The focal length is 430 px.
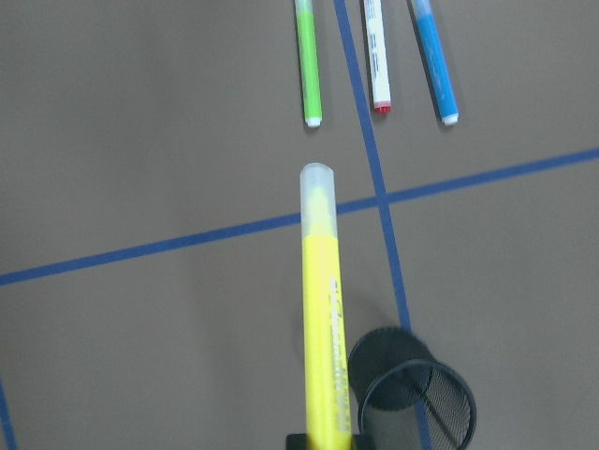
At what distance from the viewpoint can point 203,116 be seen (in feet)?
1.345

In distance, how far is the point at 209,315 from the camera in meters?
0.422

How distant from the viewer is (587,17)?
404 millimetres

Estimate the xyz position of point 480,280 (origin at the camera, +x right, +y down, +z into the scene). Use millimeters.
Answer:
(175, 52, 421)

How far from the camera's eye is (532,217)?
0.417 m

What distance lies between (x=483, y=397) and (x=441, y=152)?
0.801 ft

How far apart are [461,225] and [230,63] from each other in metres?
0.268

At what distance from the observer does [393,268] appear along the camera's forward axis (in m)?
0.419

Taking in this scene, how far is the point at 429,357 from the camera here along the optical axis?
38.5 centimetres

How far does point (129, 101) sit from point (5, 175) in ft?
0.457

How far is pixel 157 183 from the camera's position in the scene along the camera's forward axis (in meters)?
0.414

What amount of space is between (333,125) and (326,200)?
0.776 feet

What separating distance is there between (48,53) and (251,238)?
0.257m

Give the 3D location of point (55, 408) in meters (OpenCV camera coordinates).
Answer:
(-0.241, 0.179, 0.427)

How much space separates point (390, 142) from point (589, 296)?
0.246 meters

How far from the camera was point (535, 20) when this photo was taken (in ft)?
1.327

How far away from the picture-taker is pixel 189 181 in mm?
414

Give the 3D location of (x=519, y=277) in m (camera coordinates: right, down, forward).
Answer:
(0.213, 0.049, 0.420)
